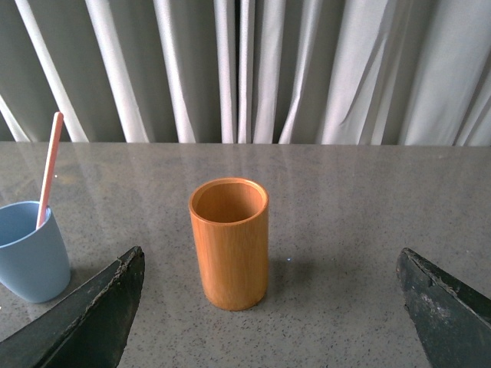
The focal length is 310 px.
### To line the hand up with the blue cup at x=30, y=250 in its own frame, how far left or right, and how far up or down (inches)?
left by 9.0 in / down by 5.5 in

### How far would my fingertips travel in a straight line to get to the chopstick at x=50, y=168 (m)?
approx. 0.318 m

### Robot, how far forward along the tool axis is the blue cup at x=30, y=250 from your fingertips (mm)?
approx. 158 mm

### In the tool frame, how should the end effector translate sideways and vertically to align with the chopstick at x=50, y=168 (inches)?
left by 8.6 in / down by 3.0 in

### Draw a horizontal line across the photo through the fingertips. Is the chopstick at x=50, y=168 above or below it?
above

